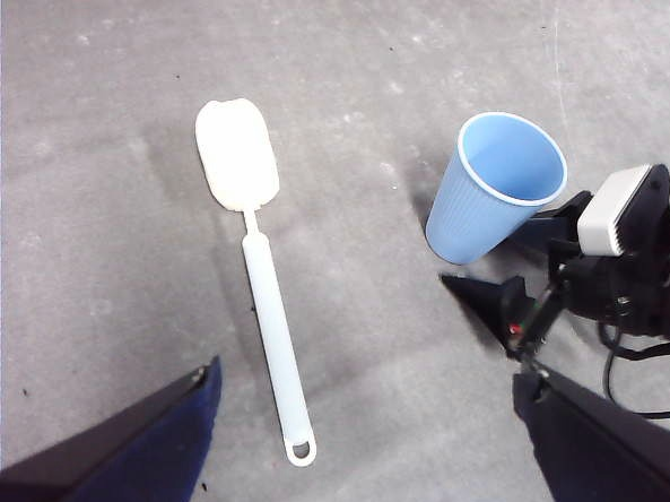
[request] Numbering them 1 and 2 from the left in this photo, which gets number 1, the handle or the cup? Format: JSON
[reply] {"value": "the handle"}
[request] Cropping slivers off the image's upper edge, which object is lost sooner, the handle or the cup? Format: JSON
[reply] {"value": "the cup"}
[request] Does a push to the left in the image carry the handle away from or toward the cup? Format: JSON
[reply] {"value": "away from"}
